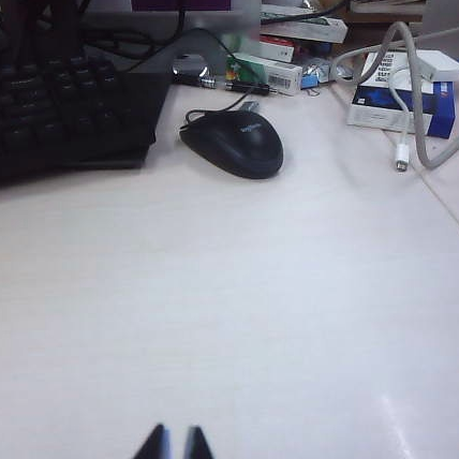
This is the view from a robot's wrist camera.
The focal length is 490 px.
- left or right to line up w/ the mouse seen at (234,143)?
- Right.
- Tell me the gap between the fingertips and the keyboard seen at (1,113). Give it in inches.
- Approx. 15.1 inches.
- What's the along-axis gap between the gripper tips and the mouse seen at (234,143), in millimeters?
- Approx. 327 millimeters.
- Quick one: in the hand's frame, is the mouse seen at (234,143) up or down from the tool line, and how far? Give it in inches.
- 1.9 inches down.
